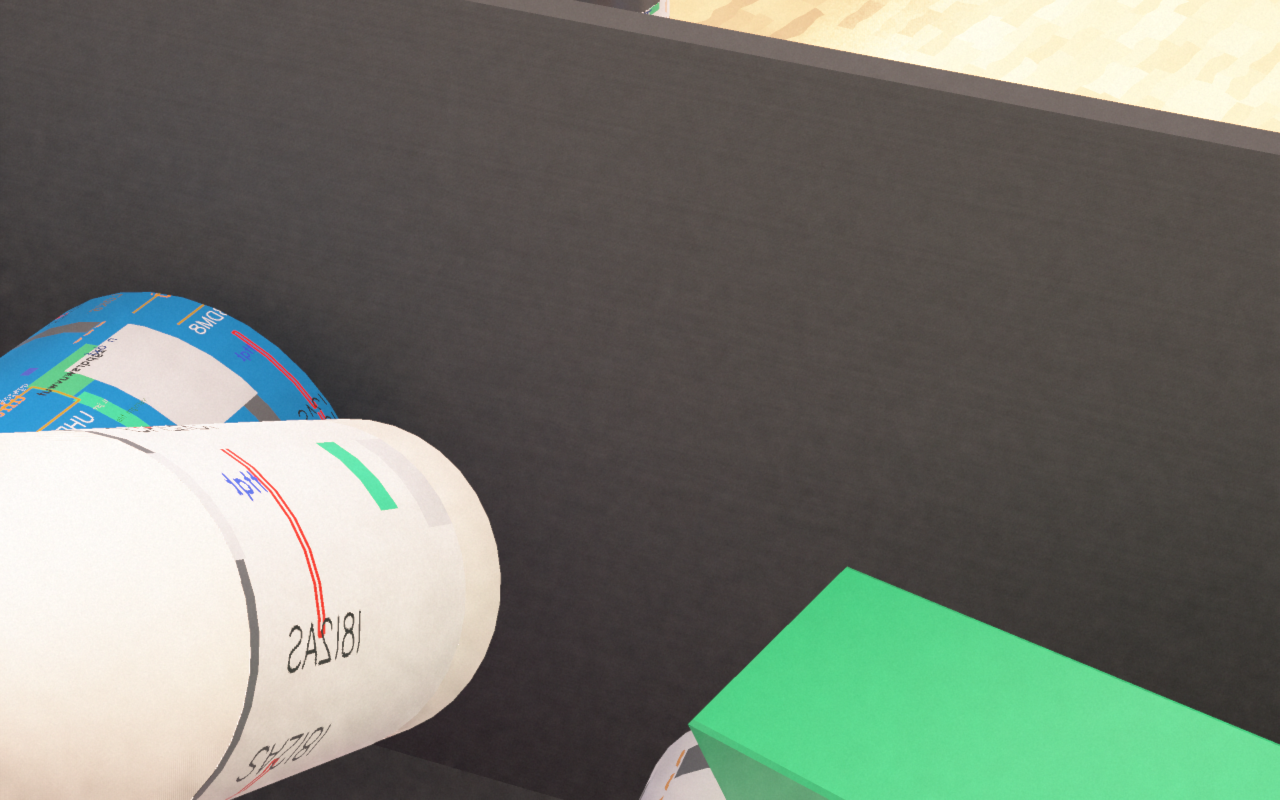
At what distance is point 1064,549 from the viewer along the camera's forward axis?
38.9cm

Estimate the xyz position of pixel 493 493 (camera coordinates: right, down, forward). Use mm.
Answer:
(-31, 20, 433)

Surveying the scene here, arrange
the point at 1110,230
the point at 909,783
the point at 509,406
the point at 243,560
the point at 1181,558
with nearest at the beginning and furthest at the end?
the point at 243,560, the point at 909,783, the point at 1110,230, the point at 1181,558, the point at 509,406

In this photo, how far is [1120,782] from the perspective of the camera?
0.281 meters

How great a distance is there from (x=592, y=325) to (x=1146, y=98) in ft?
5.027

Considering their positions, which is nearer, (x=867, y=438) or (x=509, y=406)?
(x=867, y=438)

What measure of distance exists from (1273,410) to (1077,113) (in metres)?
0.065

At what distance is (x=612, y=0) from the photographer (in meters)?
0.590

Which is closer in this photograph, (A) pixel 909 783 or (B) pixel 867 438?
(A) pixel 909 783

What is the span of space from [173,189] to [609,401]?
96mm

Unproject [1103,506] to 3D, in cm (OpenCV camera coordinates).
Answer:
(8.5, 2.0, 37.8)

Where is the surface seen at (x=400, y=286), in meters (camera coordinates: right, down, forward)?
(-0.047, -0.022, 0.404)

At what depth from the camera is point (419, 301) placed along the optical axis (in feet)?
1.327

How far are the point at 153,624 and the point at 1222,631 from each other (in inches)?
8.77

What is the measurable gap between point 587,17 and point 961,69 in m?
1.563

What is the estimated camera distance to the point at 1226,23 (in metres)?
1.928

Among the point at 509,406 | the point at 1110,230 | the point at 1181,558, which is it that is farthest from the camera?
the point at 509,406

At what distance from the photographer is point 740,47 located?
0.343 metres

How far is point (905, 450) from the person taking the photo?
1.267 feet

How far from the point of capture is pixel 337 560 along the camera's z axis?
28.6cm

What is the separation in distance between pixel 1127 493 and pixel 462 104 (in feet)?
0.459

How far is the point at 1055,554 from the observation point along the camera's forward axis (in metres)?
0.390
